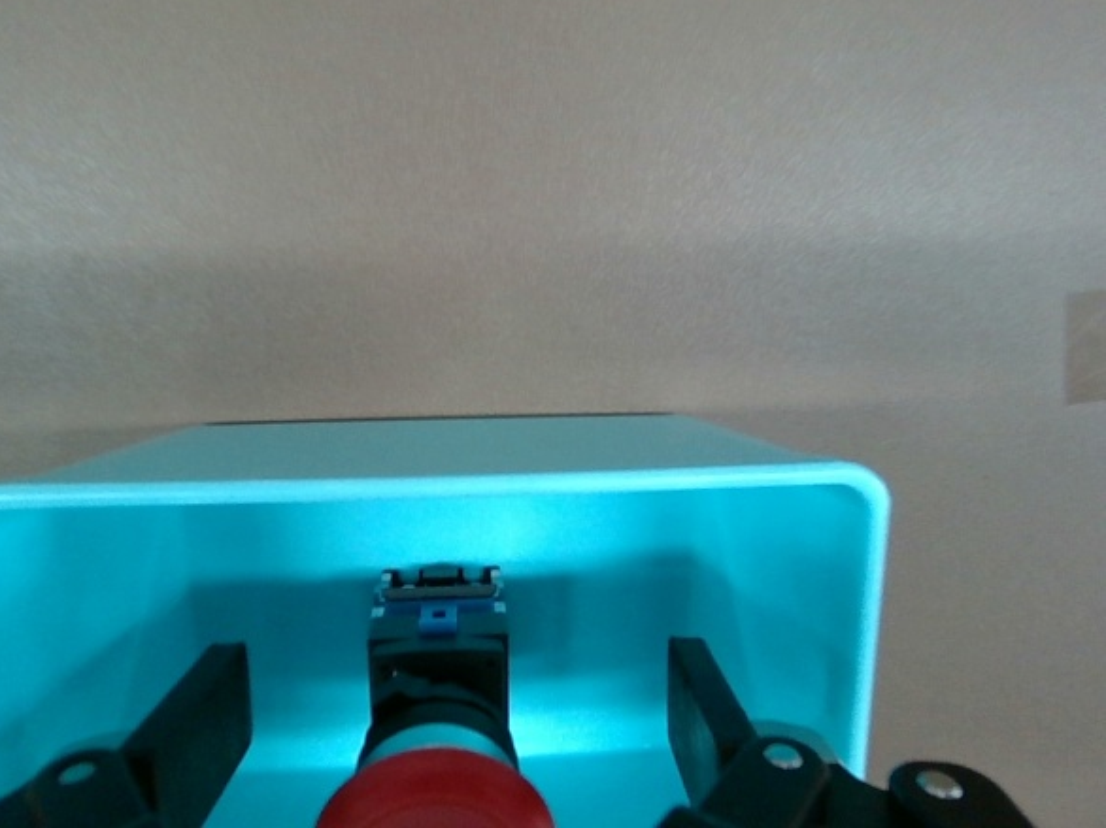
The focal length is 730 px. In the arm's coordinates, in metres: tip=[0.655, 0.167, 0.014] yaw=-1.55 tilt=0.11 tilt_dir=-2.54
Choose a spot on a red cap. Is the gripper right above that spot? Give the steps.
Red cap: at (419, 789)
Spot straight below the gripper: (462, 611)
Error right in the picture ≈ -0.006 m
Error up in the picture ≈ 0.013 m (measured parallel to the ground, though from here the point appears below the landing spot)
Picture right, in the arm's axes = (cos(yaw), sin(yaw)) = (cos(-1.55), sin(-1.55)) = (0.021, -1.000)
Picture up, in the arm's axes = (-sin(yaw), cos(yaw)) = (1.000, 0.021)
Move = error right × picture right + error up × picture up = -0.006 × (0.021, -1.000) + 0.013 × (1.000, 0.021) = (0.013, 0.006) m
Goal = tip + move = (0.655, 0.167) + (0.013, 0.006) = (0.668, 0.173) m
Length of the move = √(0.013² + 0.006²) = 0.014 m
Lined up (within 0.02 m)? 0.014 < 0.02, so yes
